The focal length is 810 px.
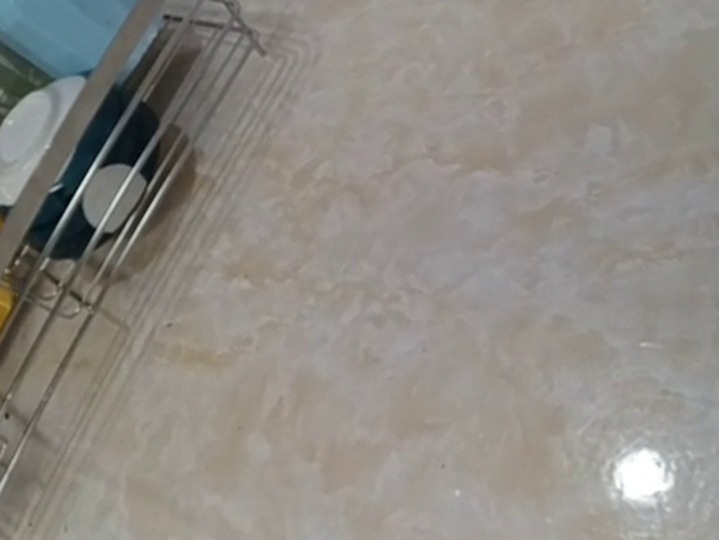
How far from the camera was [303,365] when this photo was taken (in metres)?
0.396

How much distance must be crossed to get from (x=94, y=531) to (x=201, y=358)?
0.377 feet

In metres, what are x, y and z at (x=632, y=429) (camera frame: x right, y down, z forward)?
(0.105, 0.062, 0.299)

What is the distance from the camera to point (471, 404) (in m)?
0.340

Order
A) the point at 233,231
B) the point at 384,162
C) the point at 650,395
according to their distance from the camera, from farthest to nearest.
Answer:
1. the point at 233,231
2. the point at 384,162
3. the point at 650,395

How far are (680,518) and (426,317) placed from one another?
14.4 cm

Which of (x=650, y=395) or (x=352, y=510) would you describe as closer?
(x=650, y=395)

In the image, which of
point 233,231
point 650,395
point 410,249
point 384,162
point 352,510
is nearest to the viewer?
point 650,395

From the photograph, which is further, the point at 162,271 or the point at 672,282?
the point at 162,271

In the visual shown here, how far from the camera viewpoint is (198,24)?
1.842 ft

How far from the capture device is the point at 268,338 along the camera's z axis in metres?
0.414

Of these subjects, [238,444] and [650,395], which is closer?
[650,395]

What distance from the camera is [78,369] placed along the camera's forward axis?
0.486 metres

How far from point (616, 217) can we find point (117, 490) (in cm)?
29.8

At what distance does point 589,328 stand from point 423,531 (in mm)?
109

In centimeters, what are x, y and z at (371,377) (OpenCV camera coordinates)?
(0.5, 5.0, 37.2)

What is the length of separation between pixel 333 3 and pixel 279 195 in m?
0.135

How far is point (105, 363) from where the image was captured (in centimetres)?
47.5

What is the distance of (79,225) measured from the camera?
0.455 m

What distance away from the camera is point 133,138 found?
0.449m

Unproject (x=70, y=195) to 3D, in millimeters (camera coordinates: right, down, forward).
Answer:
(-163, -42, 443)

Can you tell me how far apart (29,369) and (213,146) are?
0.192 m

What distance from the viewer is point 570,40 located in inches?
15.16
